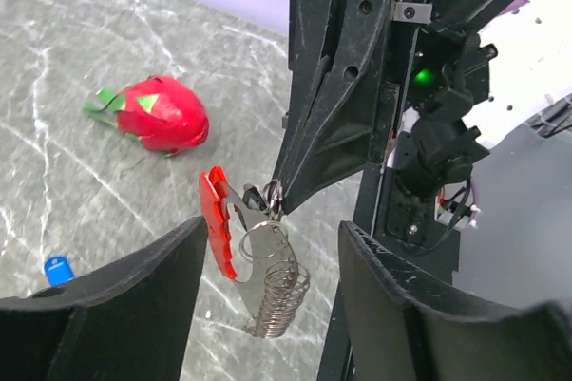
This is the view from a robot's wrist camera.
Q1. If the blue key at (57, 271) should be pushed away from the red clip, do the fingers go on its left or right side in the camera image?
A1. right

Q2. If this photo were rotated 90 degrees clockwise, would the red clip be below or above the blue key at (57, 271)?
A2. below

